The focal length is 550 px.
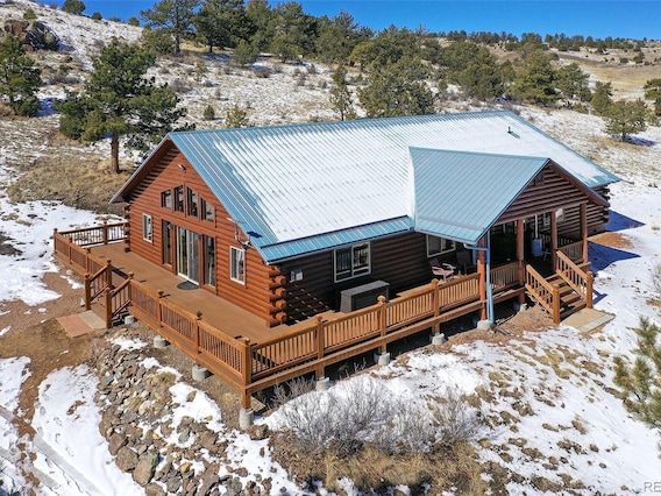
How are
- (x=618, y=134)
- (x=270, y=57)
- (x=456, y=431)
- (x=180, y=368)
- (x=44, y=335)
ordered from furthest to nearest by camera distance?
(x=270, y=57) > (x=618, y=134) > (x=44, y=335) > (x=180, y=368) > (x=456, y=431)

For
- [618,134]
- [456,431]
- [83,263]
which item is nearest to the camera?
[456,431]

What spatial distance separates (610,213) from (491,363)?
67.8ft

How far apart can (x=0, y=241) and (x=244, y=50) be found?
3980 centimetres

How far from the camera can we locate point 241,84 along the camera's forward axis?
173 feet

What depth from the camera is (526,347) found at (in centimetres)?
1533

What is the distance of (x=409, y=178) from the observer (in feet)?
62.3

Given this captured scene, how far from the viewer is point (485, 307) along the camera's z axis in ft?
54.2

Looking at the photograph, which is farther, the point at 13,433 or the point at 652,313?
the point at 652,313

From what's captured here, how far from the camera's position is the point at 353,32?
3142 inches

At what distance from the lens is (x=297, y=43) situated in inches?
2870

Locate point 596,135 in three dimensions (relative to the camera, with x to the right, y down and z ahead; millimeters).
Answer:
(24224, -10229, 49725)

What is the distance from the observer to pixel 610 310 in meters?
17.9

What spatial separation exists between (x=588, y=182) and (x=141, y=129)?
2312cm

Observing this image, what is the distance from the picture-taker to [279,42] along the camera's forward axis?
2513 inches

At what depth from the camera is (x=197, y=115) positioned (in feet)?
138

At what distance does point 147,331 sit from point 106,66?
19496 millimetres

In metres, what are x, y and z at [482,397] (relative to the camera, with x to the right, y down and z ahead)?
(3.55, 3.49, 12.83)

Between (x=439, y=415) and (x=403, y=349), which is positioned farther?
(x=403, y=349)

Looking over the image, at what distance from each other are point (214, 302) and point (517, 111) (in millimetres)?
46384

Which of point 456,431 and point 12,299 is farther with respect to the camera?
point 12,299

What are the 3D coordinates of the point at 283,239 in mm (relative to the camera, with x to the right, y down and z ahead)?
(-1213, -226, 14328)

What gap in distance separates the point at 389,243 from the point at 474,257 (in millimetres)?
3422
